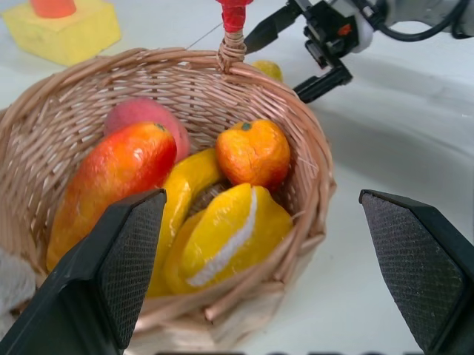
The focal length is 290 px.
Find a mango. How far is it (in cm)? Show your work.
Position in the image: (110, 173)
Edge pixels: (53, 223), (170, 133)
Apparent size = √((170 - 53)² + (223 - 133)²) = 148 px
Actual size ≈ 9.5 cm
Distance = focal length × actual size / apparent size = 290 × 9.5 / 148 = 18.6 cm
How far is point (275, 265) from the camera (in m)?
0.118
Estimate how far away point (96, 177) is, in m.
0.176
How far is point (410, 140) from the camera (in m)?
0.320
